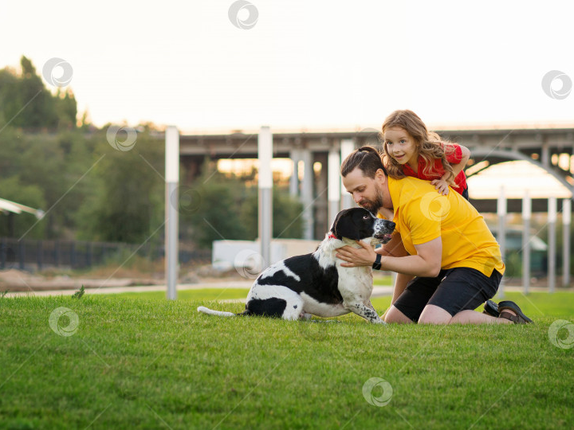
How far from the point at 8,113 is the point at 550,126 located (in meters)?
46.6

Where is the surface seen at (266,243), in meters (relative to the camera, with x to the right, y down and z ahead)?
(-0.41, 0.57, 12.44)

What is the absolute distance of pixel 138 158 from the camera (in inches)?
1713

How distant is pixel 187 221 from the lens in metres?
50.1

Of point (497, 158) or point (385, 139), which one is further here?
point (497, 158)

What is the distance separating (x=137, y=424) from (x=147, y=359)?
0.95 m

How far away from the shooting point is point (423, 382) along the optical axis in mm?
3948

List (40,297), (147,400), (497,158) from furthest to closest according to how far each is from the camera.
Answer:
(497,158)
(40,297)
(147,400)

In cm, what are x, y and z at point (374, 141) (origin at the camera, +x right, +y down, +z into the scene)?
(652, -550, 4598)

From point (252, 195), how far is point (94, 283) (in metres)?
27.7

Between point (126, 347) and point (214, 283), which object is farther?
point (214, 283)

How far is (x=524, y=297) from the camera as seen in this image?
26634 mm

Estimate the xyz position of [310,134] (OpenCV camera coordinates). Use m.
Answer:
(1.78, -6.04, 46.51)

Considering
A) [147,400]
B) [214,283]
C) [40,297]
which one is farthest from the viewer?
[214,283]

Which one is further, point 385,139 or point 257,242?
point 257,242

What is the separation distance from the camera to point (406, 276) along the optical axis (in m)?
6.72

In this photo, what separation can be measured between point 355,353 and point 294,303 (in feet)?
4.42

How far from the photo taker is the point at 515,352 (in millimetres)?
4728

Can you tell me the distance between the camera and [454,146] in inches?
233

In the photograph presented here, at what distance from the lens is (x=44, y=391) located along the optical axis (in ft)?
11.7

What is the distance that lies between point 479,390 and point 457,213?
2386 mm

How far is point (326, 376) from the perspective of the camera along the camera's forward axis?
157 inches

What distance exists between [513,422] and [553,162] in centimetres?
4341
